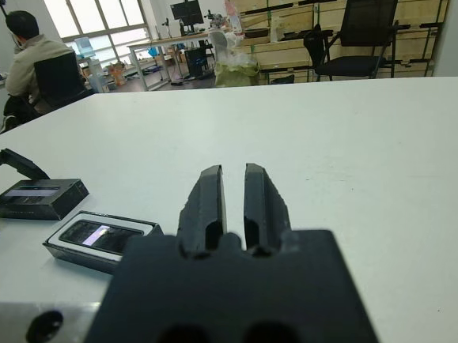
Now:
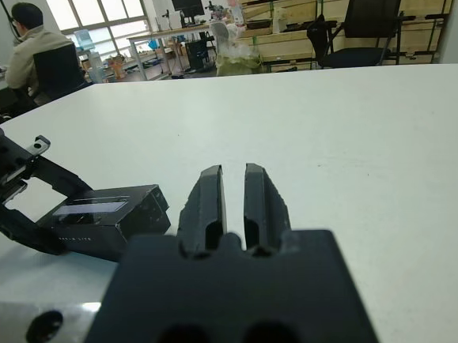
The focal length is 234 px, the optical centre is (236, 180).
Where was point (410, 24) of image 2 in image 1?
[404, 32]
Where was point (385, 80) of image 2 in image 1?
[378, 92]
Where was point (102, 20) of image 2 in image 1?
[102, 27]
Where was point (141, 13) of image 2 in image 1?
[141, 21]
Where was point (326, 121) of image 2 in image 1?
[321, 133]
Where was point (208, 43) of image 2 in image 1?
[207, 51]
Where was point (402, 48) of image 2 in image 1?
[397, 56]
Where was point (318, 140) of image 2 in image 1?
[313, 152]
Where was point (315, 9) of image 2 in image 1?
[311, 18]
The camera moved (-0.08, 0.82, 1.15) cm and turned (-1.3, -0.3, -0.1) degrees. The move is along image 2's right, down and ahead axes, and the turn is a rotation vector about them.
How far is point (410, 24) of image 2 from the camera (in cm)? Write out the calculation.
In image 1: (404, 32)
Lens distortion: small
Without the rotation = (404, 32) rotated by (1.3, 0.3, 0.1) degrees = (409, 24)
Shift in x = 409 - 410 = -1 px, too small to triangulate
Estimated depth ≈ 201.5 cm
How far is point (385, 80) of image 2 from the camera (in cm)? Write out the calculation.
In image 1: (378, 92)
Lens distortion: small
Without the rotation = (378, 92) rotated by (1.3, 0.3, 0.1) degrees = (381, 86)
Shift in y = 86 - 80 = 6 px, too small to triangulate
Estimated depth ≈ 47.5 cm
